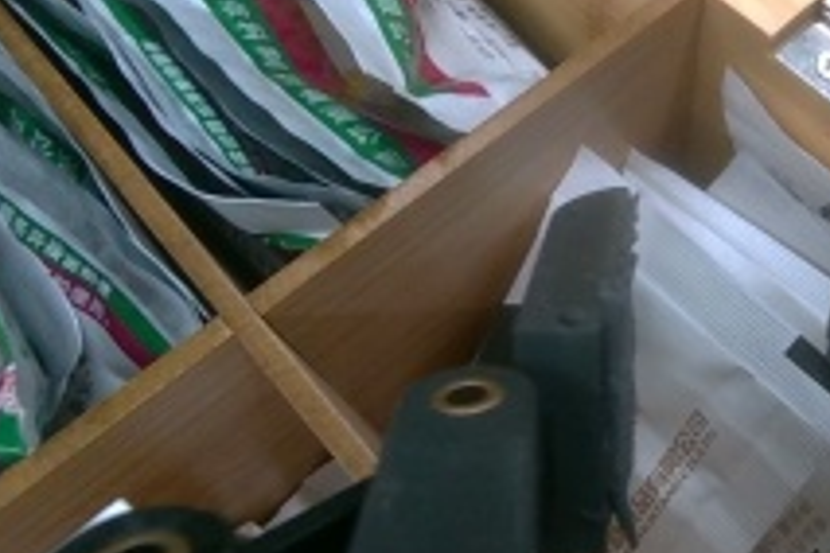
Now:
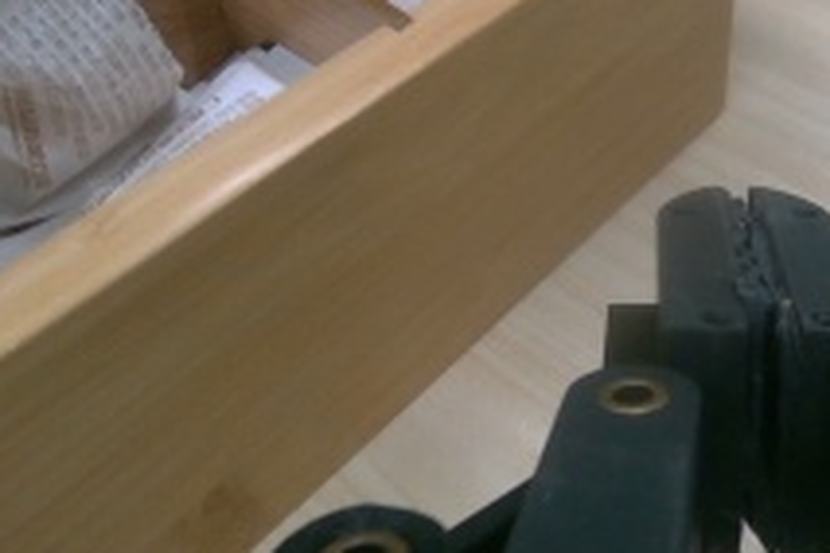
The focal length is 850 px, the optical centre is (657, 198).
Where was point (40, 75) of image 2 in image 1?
out of view
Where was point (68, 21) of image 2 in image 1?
out of view
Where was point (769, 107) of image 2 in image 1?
out of view
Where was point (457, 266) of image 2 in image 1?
out of view
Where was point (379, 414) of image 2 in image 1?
out of view
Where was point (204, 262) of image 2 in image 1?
out of view
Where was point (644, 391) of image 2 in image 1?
on the gripper
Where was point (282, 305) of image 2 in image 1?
out of view
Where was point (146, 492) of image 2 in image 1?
out of view
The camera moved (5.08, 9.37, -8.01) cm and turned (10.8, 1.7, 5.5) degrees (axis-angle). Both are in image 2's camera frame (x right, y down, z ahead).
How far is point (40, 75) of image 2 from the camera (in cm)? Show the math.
Same point in image 1: out of view, so can't triangulate
Depth by eye ~ 13.7 cm
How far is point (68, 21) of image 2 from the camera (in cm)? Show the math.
Same point in image 1: out of view, so can't triangulate
Depth by eye ~ 14.0 cm
